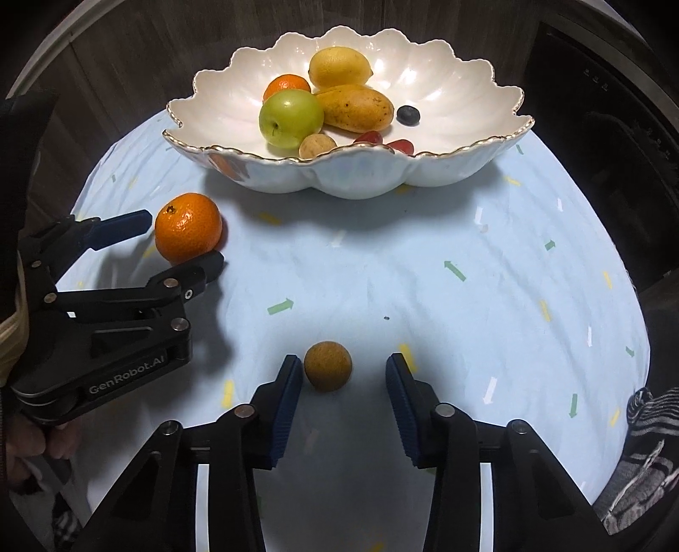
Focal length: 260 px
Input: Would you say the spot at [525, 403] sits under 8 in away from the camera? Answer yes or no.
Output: yes
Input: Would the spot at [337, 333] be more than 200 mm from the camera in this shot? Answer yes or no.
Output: no
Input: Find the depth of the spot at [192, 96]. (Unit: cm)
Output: Maybe 15.3 cm.
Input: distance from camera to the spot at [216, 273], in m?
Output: Looks like 0.144 m.
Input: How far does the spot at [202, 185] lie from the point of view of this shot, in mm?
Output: Its depth is about 180 mm.
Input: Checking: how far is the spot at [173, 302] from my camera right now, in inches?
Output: Somewhere near 3.8 in.
